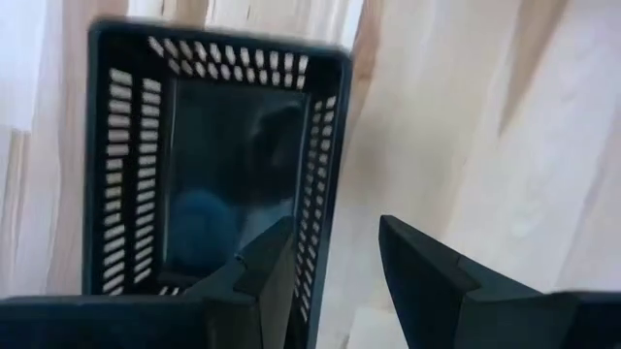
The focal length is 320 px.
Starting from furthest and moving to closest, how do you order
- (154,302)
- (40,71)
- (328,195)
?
(40,71) > (328,195) > (154,302)

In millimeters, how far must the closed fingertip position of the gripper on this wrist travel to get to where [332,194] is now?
42

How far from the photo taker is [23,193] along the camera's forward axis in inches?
7.42

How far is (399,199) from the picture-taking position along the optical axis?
0.670 feet

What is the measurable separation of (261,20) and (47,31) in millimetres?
121

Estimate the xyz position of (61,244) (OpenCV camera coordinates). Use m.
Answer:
(-0.157, 0.042, 0.194)

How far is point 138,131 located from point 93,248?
6.2cm

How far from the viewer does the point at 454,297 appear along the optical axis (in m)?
0.062

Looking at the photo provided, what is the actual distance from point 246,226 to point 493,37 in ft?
0.635

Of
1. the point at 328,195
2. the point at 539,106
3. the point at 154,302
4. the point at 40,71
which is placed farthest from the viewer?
the point at 539,106

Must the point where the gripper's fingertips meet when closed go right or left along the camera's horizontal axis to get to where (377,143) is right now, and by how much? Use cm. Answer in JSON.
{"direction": "right", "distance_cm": 3.1}

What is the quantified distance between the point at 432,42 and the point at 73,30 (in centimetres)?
21.0

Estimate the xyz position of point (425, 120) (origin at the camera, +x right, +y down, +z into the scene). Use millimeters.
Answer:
(71, -36, 198)

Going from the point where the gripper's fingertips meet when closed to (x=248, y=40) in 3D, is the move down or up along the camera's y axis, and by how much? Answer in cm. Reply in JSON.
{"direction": "up", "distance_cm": 7.8}

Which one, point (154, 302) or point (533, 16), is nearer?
point (154, 302)

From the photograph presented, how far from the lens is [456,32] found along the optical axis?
191 millimetres

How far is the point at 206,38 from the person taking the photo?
133 millimetres

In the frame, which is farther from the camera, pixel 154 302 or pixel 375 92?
pixel 375 92

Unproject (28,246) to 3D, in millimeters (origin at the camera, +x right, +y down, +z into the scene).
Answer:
(-176, 43, 193)

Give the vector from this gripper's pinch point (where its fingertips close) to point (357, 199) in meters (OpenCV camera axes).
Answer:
(0.019, -0.005, 0.093)

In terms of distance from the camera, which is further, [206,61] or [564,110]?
[564,110]

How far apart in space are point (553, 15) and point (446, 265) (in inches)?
8.22

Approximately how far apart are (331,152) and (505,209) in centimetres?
14.0

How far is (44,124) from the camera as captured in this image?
18.4 cm

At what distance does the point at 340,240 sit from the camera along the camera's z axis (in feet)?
0.675

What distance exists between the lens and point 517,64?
19.5cm

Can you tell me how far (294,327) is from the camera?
198 millimetres
